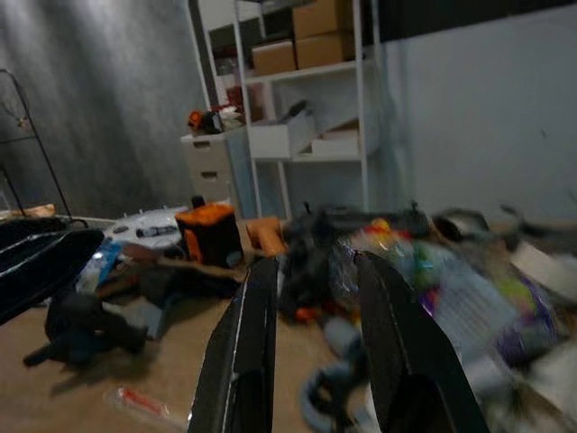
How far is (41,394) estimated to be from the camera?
0.357 m

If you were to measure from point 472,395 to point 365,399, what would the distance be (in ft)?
0.854

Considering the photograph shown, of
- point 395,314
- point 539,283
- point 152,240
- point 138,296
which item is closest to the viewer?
point 395,314

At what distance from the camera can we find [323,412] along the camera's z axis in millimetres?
282

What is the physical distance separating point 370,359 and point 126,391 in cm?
33.6

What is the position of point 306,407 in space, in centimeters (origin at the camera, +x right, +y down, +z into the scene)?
(1.4, 15.6, 28.7)

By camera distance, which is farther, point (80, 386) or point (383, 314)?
point (80, 386)

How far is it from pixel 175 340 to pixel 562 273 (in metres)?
0.391

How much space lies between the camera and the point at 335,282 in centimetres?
34.7

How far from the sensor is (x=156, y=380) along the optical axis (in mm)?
352

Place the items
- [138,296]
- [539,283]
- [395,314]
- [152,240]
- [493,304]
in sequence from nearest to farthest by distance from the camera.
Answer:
[395,314], [493,304], [539,283], [138,296], [152,240]

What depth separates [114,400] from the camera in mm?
336

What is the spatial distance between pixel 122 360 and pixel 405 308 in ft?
1.296

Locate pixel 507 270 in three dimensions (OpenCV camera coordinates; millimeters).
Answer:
(218, 60, 364)

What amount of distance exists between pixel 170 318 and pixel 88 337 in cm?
10.1

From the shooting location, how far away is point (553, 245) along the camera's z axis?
41.8 centimetres

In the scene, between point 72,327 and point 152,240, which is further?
point 152,240

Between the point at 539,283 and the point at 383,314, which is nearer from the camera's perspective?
the point at 383,314

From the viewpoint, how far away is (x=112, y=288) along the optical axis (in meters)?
0.495

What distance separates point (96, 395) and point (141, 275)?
6.65 inches

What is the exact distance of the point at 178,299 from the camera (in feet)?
1.554

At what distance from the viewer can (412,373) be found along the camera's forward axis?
6.4 cm

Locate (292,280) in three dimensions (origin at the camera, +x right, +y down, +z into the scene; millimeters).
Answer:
(3, 75, 397)
